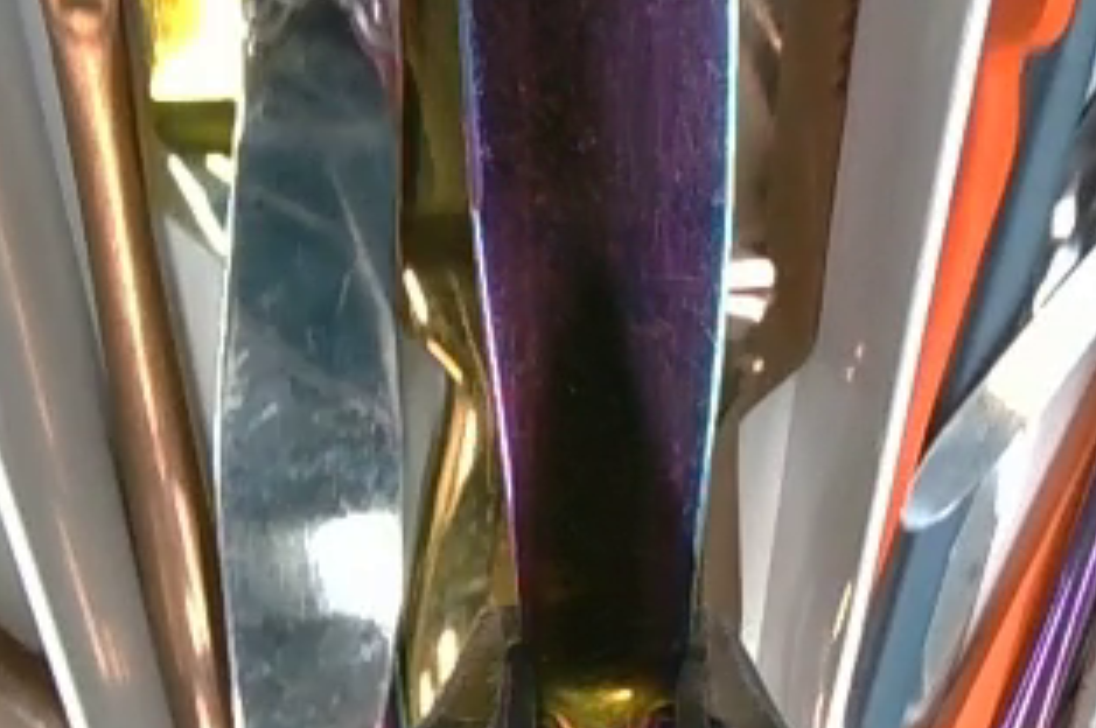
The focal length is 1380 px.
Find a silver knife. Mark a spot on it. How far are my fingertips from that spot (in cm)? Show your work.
Where the fingertips would meet: at (620, 636), depth: about 14.9 cm
Silver knife: at (309, 358), depth: about 13.9 cm
Ahead = object depth - fingertip depth = 13.9 - 14.9 = -1.0 cm
Right of the fingertips: about -3.1 cm
Down from the fingertips: about -2.9 cm
Total distance = sqrt(ahead^2 + right^2 + down^2) = sqrt((-1.0)^2 + (-3.1)^2 + (-2.9)^2) = 4.4 cm
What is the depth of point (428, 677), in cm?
17.1
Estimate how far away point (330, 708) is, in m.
0.166
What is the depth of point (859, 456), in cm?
14.1
